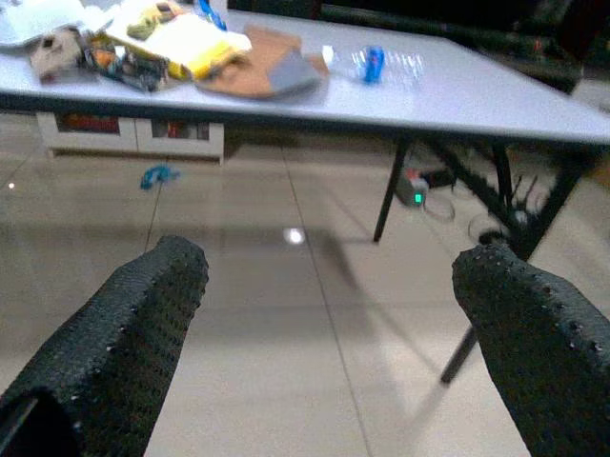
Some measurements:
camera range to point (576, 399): 2.5 in
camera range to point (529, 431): 2.9 in
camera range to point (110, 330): 2.4 in
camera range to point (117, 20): 20.1 in
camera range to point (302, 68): 17.7 in
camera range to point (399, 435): 34.1 in
